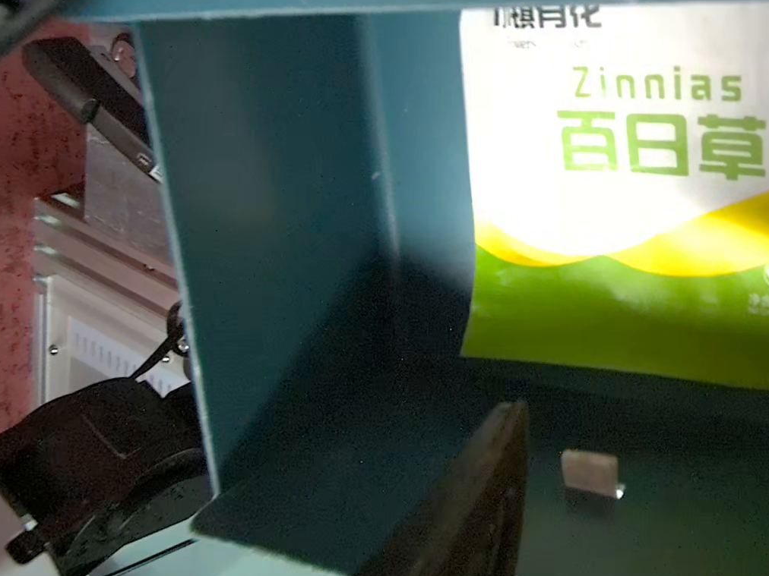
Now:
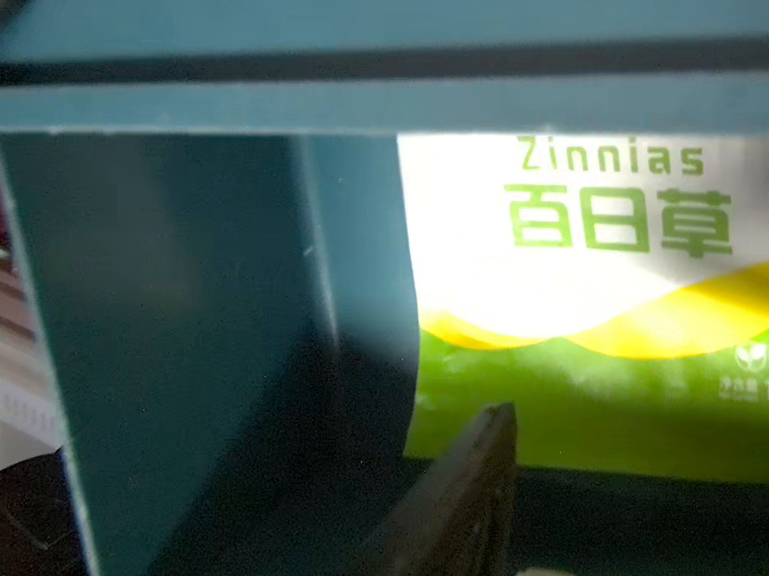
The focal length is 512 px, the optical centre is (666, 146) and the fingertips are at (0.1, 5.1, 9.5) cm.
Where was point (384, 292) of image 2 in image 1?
[443, 216]
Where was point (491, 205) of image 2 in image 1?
[545, 130]
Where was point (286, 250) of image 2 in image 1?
[358, 172]
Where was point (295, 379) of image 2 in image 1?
[360, 294]
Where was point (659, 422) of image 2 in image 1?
[693, 333]
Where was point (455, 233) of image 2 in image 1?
[512, 155]
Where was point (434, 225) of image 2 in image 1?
[493, 147]
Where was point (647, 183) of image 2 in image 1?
[688, 109]
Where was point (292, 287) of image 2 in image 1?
[363, 206]
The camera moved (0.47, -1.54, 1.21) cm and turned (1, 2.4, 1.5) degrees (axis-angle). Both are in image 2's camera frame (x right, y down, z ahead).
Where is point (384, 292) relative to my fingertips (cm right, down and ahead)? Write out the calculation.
Match in image 1: (443, 216)
Lens distortion: small
Corrected for the turn = (443, 216) rotated by (-1, -2.4, -1.5) degrees = (418, 233)
Disparity in y = 233 - 292 = -59 px
Pixels from centre = 233 - 146 = 87 px
Depth = (focal length * move down - pixels from centre * move ahead) / disparity = (512 * (-1.54) - 87 * 1.21) / (-59) = (-788.48 - 105.27) / (-59) = -893.75 / (-59) = 15.1 cm
Right of the camera ~ -8.3 cm
Down from the camera ~ 4.0 cm
From the fingertips = (right, down, depth) - fingertips = (-8.3, 4.0, 15.1) - (0.1, 5.1, 9.5) = (-8.4, -1.1, 5.6) cm
If I closed now, would that point be between the fingertips? no
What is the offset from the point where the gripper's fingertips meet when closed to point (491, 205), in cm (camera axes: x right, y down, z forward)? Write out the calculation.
Match in image 1: (545, 130)
Lens distortion: small, but non-square pixels can throw off triangulation
Depth ~ 13.1 cm
Right of the camera = (x - centre x) * depth / focal length = (491 - 666) * 13.1 / 512 = -4.5 cm
Down from the camera = (y - centre y) * depth / focal length = (205 - 146) * 13.1 / 512 = 1.5 cm
From the fingertips = (right, down, depth) - fingertips = (-4.5, 1.5, 13.1) - (0.1, 5.1, 9.5) = (-4.6, -3.6, 3.6) cm
If I closed now, would that point be between the fingertips? no
